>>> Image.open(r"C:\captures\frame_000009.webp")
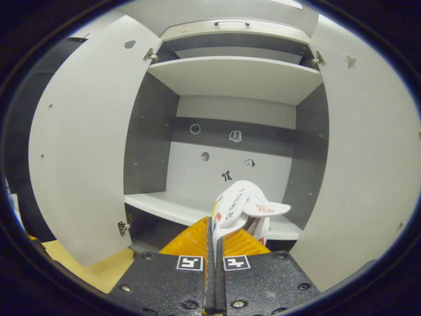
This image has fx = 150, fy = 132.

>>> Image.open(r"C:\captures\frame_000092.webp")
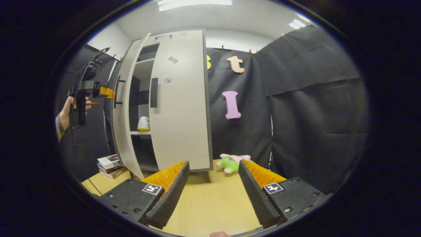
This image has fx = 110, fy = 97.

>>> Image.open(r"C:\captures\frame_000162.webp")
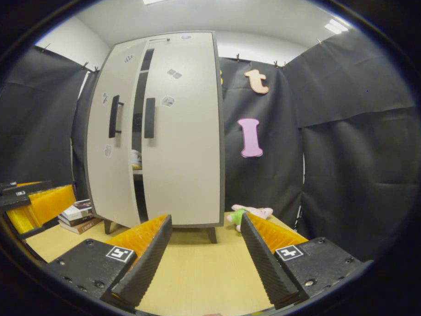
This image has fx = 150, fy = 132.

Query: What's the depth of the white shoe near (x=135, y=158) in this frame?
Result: 0.465 m
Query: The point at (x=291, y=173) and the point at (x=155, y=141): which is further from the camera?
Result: The point at (x=291, y=173)
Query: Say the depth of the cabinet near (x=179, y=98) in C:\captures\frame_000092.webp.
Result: 0.423 m
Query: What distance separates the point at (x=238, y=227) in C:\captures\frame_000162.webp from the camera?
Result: 0.560 m
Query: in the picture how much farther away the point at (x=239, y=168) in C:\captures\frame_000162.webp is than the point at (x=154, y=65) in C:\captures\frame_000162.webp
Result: 0.566 m
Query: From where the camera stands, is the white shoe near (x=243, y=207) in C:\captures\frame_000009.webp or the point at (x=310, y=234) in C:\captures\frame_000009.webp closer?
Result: The white shoe near (x=243, y=207) in C:\captures\frame_000009.webp
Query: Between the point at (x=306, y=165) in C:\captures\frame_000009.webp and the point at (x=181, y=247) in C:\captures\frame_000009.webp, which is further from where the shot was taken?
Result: The point at (x=306, y=165) in C:\captures\frame_000009.webp
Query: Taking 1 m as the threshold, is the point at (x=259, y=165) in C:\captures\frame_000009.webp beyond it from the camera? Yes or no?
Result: No
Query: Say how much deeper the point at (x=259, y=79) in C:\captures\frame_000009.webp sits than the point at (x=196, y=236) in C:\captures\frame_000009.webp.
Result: 0.239 m
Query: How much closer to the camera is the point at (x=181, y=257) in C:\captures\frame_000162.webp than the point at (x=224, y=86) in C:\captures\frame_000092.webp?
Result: 0.601 m
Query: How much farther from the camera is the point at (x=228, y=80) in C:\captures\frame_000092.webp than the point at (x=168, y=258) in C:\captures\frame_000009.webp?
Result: 0.925 m
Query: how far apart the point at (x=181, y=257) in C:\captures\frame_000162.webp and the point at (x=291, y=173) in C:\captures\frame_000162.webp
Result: 0.987 m
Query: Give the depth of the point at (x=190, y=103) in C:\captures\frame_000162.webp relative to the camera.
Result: 0.445 m
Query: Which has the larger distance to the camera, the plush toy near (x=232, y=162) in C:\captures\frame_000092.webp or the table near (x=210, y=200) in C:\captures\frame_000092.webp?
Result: The plush toy
